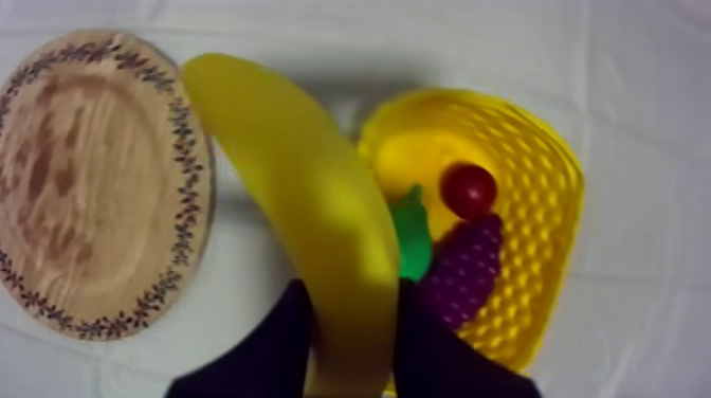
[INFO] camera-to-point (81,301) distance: 0.33 m
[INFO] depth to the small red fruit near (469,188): 0.33 m
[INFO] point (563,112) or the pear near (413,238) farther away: point (563,112)
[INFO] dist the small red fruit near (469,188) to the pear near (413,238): 0.07 m
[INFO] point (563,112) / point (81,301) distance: 0.52 m
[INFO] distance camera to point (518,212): 0.35 m
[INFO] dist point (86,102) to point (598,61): 0.52 m
